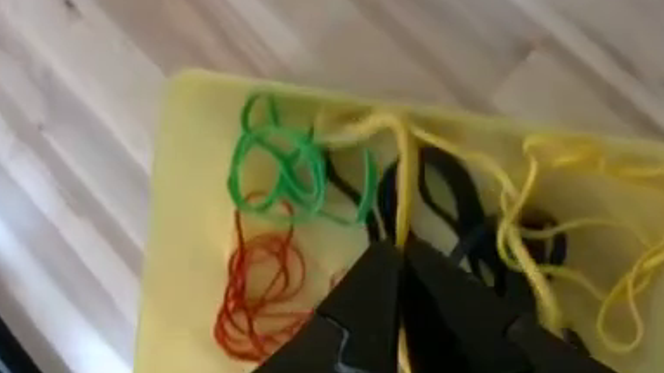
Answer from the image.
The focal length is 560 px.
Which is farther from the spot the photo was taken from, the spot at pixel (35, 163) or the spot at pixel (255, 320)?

The spot at pixel (35, 163).

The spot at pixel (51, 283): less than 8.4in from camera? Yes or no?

No.

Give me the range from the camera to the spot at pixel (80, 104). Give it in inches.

15.3in.

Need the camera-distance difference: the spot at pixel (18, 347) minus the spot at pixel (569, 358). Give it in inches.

14.7in.

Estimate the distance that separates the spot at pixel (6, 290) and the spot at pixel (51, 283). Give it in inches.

1.9in.

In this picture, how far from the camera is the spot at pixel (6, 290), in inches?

17.3in.

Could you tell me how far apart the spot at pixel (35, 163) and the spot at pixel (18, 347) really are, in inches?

5.6in.

